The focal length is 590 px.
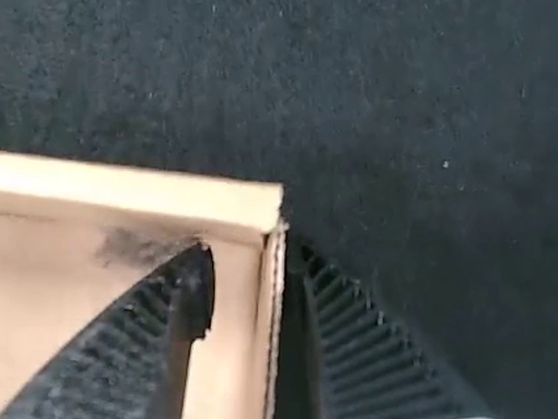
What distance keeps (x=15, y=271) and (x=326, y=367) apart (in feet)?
0.308

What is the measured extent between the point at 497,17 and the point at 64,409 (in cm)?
14.5

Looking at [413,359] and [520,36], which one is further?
[520,36]

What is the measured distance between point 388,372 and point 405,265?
0.201ft

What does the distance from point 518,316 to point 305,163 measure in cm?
6.7

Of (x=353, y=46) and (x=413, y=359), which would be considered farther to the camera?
(x=353, y=46)

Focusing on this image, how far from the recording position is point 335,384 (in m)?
0.096

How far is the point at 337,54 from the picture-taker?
163mm

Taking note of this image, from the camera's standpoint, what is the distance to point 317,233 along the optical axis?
157mm

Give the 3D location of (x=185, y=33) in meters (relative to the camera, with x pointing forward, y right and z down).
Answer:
(0.161, -0.026, -0.048)

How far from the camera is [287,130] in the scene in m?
0.161

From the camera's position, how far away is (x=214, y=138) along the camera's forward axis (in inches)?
6.33

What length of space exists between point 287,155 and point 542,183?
6.8cm

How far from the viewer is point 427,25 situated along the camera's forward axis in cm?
16.4

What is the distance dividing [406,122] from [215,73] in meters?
0.054

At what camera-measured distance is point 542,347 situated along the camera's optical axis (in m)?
0.154

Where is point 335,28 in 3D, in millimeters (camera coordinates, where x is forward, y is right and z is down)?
(164, 16, -51)

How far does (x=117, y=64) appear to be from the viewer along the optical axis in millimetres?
164

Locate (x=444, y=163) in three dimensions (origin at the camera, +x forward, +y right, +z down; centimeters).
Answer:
(16.0, 4.4, -1.2)

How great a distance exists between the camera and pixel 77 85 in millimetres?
163
